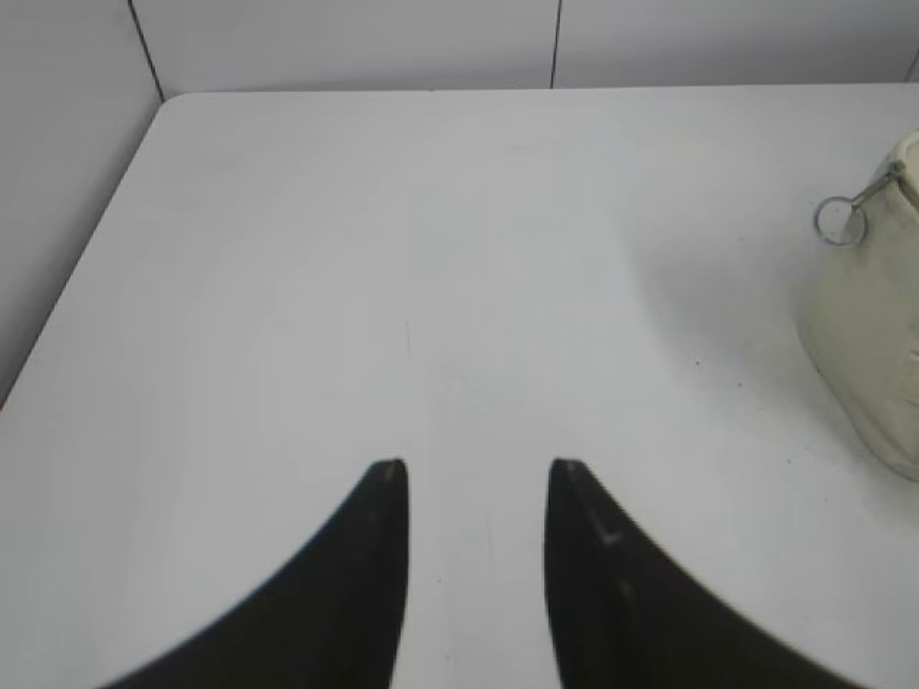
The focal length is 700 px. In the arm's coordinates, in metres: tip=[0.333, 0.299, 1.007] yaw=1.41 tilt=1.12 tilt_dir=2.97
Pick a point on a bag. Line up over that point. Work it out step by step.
Bag: at (875, 323)
Spot straight below the gripper: below the picture
Offset right in the picture ≈ 0.222 m
Offset up in the picture ≈ 0.203 m
Picture right, in the arm's axes = (cos(yaw), sin(yaw)) = (cos(1.41), sin(1.41)) = (0.160, 0.987)
Picture up, in the arm's axes = (-sin(yaw), cos(yaw)) = (-0.987, 0.160)
Move = offset right * picture right + offset up * picture up = 0.222 * (0.160, 0.987) + 0.203 * (-0.987, 0.160) = (-0.165, 0.252) m
Goal = tip + move = (0.333, 0.299) + (-0.165, 0.252) = (0.168, 0.551) m
Length of the move = sqrt((-0.165)^2 + 0.252^2) = 0.301 m
Lined up to begin with (within 0.02 m)? 0.301 >= 0.02, so no
